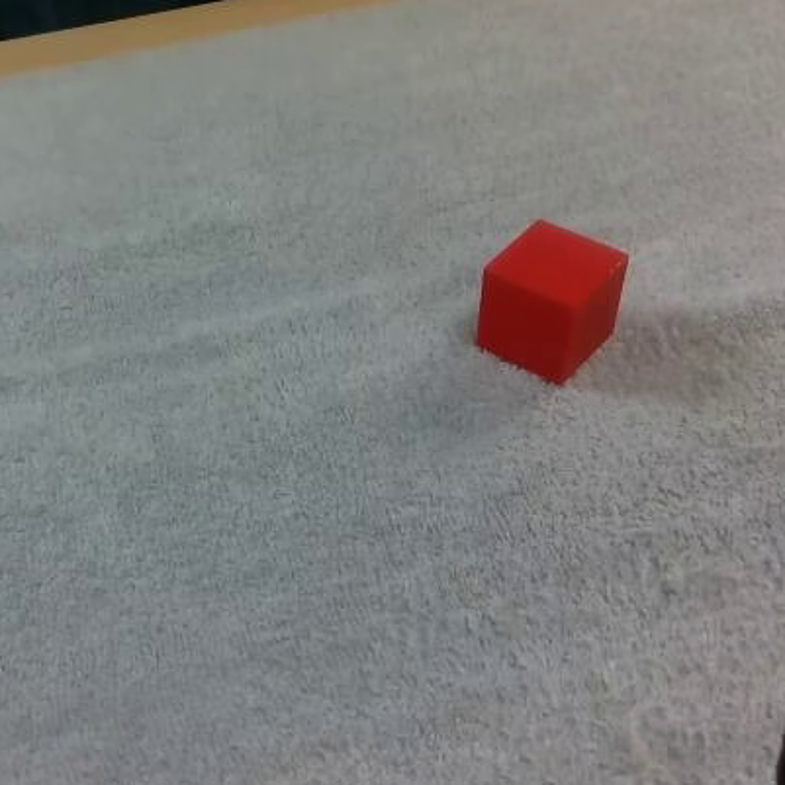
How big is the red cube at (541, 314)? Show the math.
True size ≈ 5.2 cm
Edge pixels: (521, 364), (576, 234)
Apparent size = √((576 − 521)² + (364 − 234)²) = 141 px
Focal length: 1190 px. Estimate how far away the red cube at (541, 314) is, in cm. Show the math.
Distance = focal length × true size / apparent size = 1190 × 5.2 / 141 = 43.9 cm
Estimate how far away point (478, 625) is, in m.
0.381
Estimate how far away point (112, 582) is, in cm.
40.1
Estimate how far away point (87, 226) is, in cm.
54.5
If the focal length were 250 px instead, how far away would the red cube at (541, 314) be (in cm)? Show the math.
Distance = focal length × true size / apparent size = 250 × 5.2 / 141 = 9.2 cm
